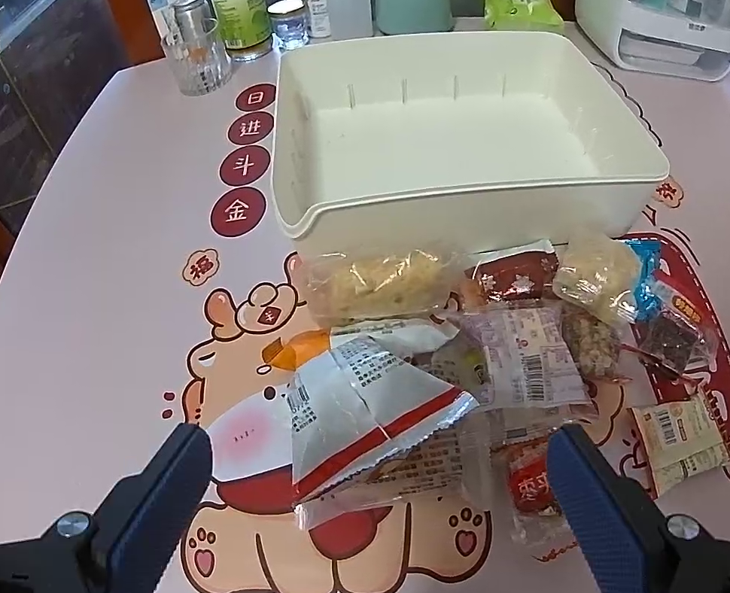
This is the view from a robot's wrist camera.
(1) Distance between pixel (3, 510) and pixel (104, 204) please
Give it in millimetres.
Solution: 344 mm
(2) From the camera's point of view, which is nearer: pixel (719, 490) or pixel (17, 205)?
Solution: Pixel (719, 490)
(3) Range to pixel (568, 187)? Give it in millimetres.
Solution: 306 mm
(4) which one is more distant pixel (403, 123) or pixel (714, 408)
Solution: Pixel (403, 123)
(5) How far away does pixel (104, 204) sit from the point where this was shot? Give it in millimetres.
Solution: 463 mm
(6) Tell me how far it is between pixel (714, 408) and pixel (719, 490). Give it in millimetres.
Solution: 67 mm
